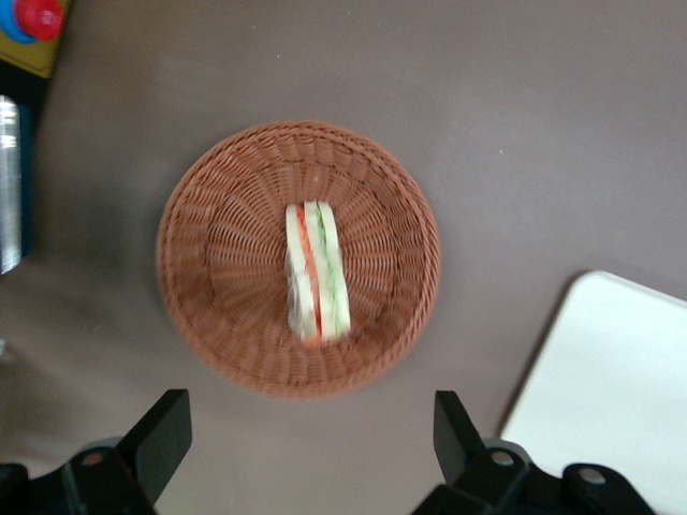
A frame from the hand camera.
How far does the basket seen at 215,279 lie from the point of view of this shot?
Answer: Estimated at 47.6 cm.
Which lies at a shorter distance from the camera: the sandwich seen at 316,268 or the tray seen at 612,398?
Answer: Closer: the sandwich
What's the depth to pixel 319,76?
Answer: Looks like 44.8 cm.
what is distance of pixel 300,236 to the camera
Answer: It's 42.1 cm away.
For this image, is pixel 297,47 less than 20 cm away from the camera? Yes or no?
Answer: no
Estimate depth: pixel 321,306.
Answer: Depth: 37.8 cm.
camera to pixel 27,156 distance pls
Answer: Pixel 27,156 sits about 42.1 cm away.
